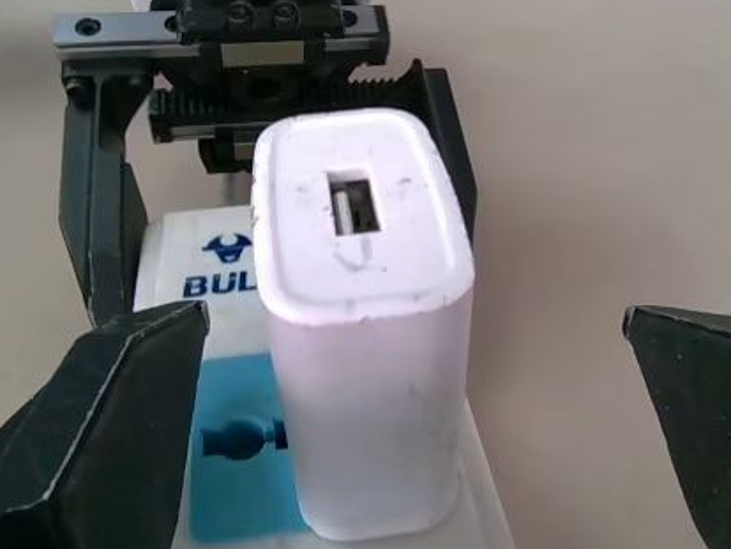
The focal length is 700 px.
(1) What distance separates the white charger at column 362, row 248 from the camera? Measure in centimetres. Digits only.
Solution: 8.5
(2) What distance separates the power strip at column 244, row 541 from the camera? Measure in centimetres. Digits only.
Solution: 10.1
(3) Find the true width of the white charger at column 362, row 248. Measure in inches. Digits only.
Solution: 0.9
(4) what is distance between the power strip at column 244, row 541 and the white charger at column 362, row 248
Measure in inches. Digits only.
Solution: 1.9
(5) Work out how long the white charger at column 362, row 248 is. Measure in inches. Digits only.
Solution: 2.4
